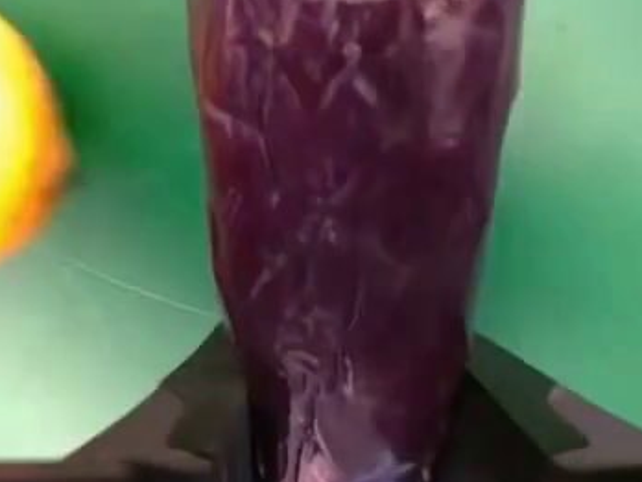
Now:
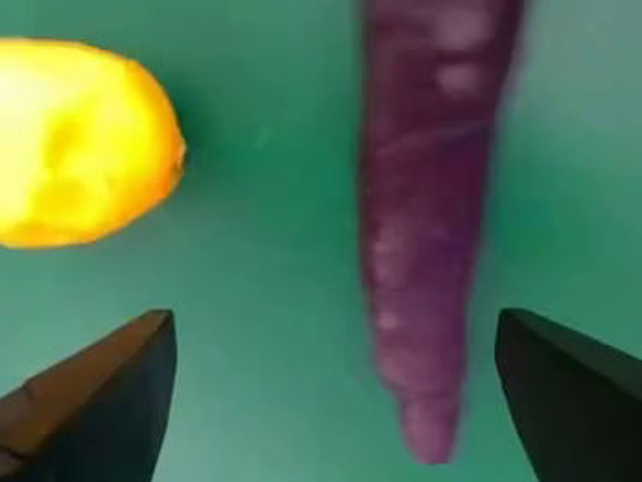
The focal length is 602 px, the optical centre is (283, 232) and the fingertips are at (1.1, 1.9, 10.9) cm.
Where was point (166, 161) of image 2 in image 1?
[25, 181]
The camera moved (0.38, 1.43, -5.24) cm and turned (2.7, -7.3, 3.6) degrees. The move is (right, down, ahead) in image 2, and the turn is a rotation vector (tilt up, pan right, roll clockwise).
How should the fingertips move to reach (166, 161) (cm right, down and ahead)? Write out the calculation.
In image 1: (25, 181)
Lens distortion: small
Without the rotation = (25, 181) rotated by (-2.7, 7.3, -3.6) degrees = (110, 224)
Parallax in y = 224 - 161 = 63 px
Pixels from centre = 224 - 232 = -8 px
Depth = (focal length · move down - pixels from centre · move ahead) / parallax = (602 · 1.43 - (-8) · (-5.24)) / 63 = (860.86 - 41.92) / 63 = 818.94 / 63 = 13.0 cm
Right of the camera = (x - centre x) · depth / focal length = (166 - 283) · 13.0 / 602 = -2.5 cm
Down from the camera = (y - centre y) · depth / focal length = (161 - 232) · 13.0 / 602 = -1.5 cm
From the fingertips = (right, down, depth) - fingertips = (-2.5, -1.5, 13.0) - (1.1, 1.9, 10.9) = (-3.6, -3.4, 2.1) cm
Between the fingers? no
